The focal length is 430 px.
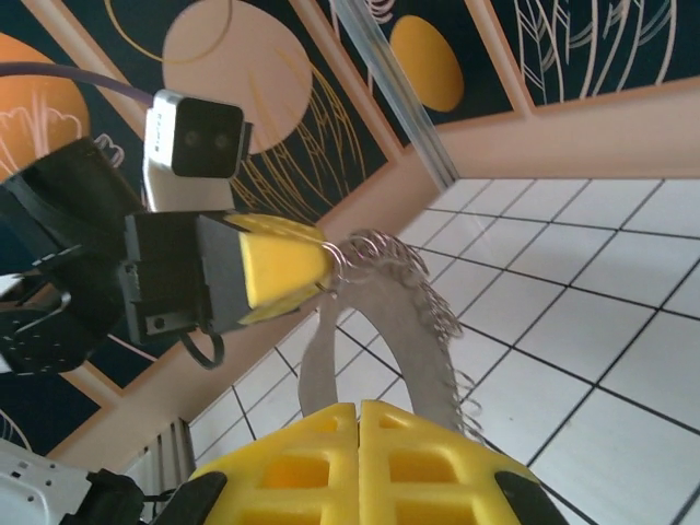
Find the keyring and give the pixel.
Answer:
[372,312]

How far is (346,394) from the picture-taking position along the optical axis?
1.882 feet

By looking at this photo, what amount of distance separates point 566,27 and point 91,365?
0.860 m

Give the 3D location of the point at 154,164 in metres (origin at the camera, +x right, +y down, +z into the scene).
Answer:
(-0.103, -0.054, 0.227)

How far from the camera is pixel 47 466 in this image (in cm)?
43.2

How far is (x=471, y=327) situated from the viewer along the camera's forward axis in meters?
0.534

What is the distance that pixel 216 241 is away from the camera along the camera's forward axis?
0.207 m

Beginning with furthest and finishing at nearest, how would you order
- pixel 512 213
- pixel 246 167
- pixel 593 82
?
pixel 246 167 → pixel 512 213 → pixel 593 82

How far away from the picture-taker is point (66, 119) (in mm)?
649

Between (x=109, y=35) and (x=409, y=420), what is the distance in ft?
2.575

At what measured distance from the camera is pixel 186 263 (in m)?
0.227

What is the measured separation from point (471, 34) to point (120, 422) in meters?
0.864

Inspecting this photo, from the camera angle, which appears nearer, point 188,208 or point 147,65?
point 188,208

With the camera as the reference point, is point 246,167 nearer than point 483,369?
No

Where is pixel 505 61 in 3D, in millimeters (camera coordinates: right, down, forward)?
(231, -303, 633)

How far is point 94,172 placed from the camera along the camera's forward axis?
0.269 meters

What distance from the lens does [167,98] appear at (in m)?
0.214

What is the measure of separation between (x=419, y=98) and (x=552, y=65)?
31.0 cm
